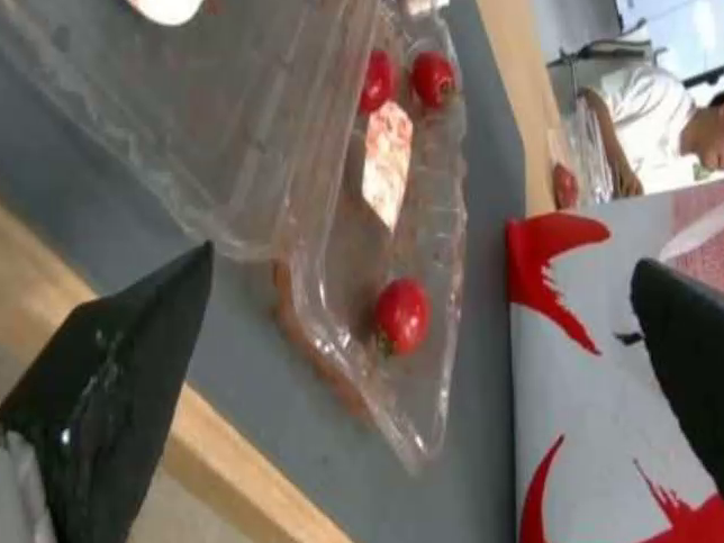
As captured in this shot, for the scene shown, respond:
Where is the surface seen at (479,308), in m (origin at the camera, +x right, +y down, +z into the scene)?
(0.082, 0.019, 0.376)

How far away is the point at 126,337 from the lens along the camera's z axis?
0.091m

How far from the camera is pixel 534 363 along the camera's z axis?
38.7 cm

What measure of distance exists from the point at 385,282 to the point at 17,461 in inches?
6.67

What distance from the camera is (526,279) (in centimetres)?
42.3

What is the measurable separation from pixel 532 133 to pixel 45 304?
0.596 metres

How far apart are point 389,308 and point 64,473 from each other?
149mm

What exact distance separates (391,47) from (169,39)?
0.142 meters

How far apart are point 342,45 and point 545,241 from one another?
0.263 meters

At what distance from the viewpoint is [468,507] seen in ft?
1.017

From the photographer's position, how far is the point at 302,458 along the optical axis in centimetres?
19.5

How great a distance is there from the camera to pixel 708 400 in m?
0.096

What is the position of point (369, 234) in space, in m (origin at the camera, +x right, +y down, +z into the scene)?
(0.003, -0.012, 0.227)

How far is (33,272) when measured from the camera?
0.125 metres

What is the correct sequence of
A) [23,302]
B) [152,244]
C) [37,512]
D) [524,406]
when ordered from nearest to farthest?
[37,512] < [23,302] < [152,244] < [524,406]

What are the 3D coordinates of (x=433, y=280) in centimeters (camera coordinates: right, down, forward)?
(3.2, 0.3, 24.1)

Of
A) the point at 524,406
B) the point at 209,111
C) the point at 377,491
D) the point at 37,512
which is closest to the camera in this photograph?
the point at 37,512

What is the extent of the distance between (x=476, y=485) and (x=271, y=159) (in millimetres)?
206

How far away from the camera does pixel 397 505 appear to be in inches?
9.58

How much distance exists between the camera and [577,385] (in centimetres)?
35.2

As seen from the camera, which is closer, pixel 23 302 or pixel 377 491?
pixel 23 302

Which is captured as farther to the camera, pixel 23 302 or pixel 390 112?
pixel 390 112

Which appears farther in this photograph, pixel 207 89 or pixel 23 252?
pixel 207 89
